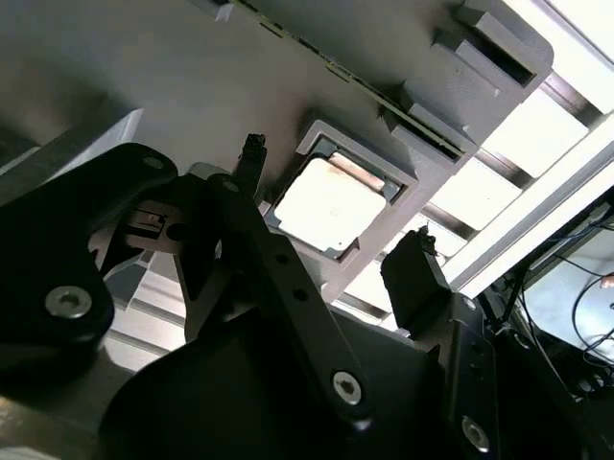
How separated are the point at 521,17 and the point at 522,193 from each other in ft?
0.325

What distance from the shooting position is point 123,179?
9.0 centimetres

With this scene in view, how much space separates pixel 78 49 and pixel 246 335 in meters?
0.178

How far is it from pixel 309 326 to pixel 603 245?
1344 millimetres

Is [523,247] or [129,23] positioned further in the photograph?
[523,247]

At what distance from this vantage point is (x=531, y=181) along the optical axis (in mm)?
222

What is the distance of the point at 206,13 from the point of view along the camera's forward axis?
167 mm

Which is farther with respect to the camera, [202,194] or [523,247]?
[523,247]

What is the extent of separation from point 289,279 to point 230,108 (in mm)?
137

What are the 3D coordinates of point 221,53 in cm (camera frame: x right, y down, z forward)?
(-4.0, -8.3, 17.8)

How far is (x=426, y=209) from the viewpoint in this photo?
0.769 feet

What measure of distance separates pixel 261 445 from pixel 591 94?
0.756ft

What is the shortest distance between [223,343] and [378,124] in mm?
156

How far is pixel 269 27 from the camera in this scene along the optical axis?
0.552 feet

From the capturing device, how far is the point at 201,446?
0.054 m

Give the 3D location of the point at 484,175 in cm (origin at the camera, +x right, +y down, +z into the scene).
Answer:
(10.4, -3.1, 22.0)

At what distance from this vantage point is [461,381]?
0.253 ft

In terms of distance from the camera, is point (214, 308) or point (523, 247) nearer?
point (214, 308)

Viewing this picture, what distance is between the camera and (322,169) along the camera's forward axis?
0.195 m

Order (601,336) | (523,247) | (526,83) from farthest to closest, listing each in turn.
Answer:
(601,336)
(523,247)
(526,83)

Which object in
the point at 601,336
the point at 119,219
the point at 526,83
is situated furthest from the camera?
the point at 601,336

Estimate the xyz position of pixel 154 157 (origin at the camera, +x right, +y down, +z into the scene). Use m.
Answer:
(-0.041, -0.019, 0.103)

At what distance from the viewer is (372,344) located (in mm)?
84
